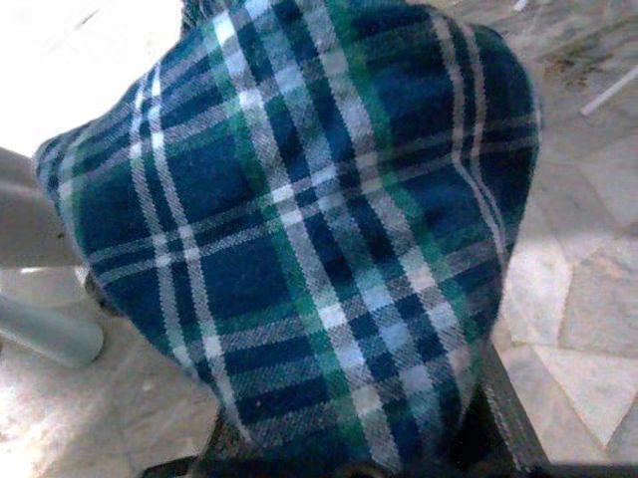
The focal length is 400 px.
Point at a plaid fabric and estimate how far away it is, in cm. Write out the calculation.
Pixel: (295, 203)
Opposite edges: (38, 152), (504, 271)
Size in the image = √((504 − 38)² + (271 − 152)²) = 481 px
True size ≈ 8.3 cm
Distance = focal length × true size ÷ size in the image = 400 × 8.3 ÷ 481 = 6.9 cm
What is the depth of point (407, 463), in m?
0.055
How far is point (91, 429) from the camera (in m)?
0.699
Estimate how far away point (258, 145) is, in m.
0.062
